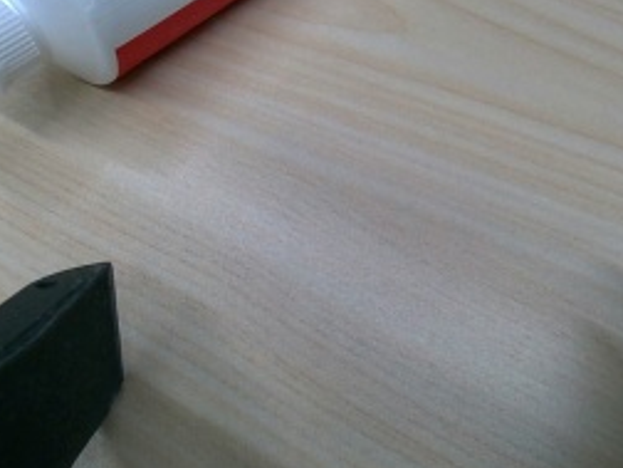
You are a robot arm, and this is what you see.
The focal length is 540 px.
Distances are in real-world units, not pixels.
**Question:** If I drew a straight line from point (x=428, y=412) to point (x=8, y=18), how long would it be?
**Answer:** Approx. 11.0 cm

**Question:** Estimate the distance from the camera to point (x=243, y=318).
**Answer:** Approx. 10.4 cm

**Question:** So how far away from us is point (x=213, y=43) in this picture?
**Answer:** Approx. 13.7 cm

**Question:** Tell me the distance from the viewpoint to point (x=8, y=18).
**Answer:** Approx. 10.7 cm

